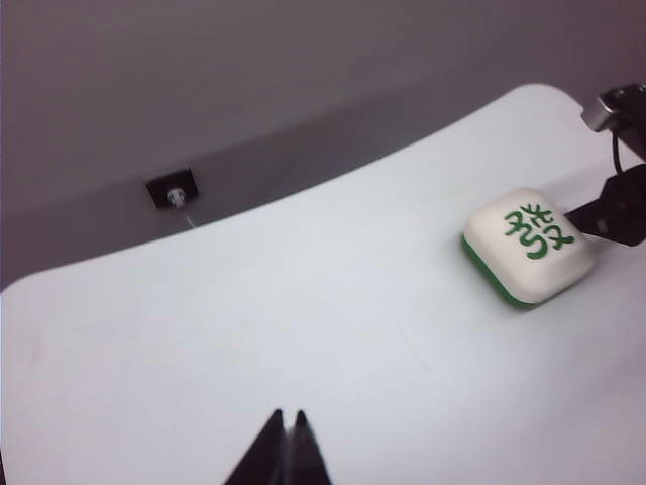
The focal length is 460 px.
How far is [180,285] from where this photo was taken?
0.455 metres

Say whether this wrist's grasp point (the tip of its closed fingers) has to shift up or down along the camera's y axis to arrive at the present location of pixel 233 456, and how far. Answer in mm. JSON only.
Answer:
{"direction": "down", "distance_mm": 136}

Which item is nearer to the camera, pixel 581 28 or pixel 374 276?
pixel 374 276

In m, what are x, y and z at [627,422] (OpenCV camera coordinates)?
(0.255, 0.154, 0.396)

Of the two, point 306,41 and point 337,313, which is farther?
point 306,41

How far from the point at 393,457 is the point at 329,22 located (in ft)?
2.235

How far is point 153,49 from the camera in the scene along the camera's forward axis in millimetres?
672

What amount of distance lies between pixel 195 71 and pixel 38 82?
0.217 meters

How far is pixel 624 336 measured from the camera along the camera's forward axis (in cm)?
43.7

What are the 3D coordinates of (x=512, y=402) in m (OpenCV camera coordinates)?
(0.158, 0.139, 0.404)

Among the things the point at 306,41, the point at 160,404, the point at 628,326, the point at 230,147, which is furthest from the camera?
the point at 230,147

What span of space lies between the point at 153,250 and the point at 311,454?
433 mm

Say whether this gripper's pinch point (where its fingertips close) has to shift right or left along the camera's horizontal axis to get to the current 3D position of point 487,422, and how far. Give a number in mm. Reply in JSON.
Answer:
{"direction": "right", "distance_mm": 142}

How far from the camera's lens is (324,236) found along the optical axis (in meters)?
0.492

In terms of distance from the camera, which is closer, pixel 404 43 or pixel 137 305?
pixel 137 305

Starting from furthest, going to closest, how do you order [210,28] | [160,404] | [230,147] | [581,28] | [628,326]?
[581,28], [230,147], [210,28], [628,326], [160,404]

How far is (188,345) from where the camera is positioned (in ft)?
1.396

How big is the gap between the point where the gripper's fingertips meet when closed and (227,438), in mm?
324

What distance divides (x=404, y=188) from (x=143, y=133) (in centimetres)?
48.9

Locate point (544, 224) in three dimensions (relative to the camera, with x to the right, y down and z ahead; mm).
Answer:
(203, -18, 439)

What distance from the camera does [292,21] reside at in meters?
0.743

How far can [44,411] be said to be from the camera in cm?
39.0

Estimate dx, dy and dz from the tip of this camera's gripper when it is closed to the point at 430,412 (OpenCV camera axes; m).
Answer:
(0.095, 0.108, 0.303)

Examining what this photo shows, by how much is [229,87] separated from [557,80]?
36.84 inches

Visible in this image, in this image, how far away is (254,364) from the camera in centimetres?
41.8

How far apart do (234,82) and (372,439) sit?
62.4 centimetres

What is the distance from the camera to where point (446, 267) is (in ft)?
1.570
